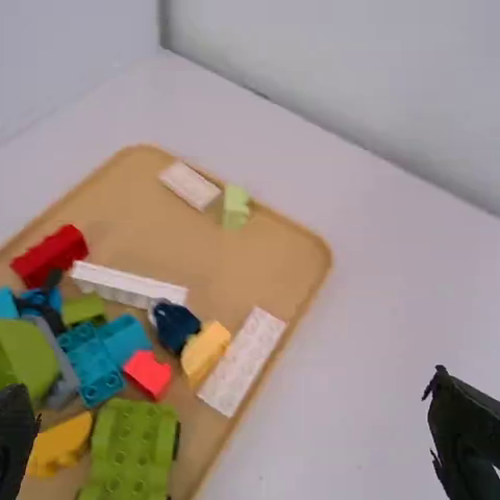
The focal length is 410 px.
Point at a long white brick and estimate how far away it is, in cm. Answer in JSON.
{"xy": [128, 284], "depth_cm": 33.3}
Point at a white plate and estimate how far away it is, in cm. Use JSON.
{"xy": [242, 360], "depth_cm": 34.0}
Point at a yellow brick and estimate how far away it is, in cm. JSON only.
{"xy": [205, 353], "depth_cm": 31.9}
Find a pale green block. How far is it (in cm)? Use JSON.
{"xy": [236, 206], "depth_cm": 41.0}
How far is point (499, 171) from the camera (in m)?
0.472
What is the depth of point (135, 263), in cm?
39.1
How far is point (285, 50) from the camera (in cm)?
52.8
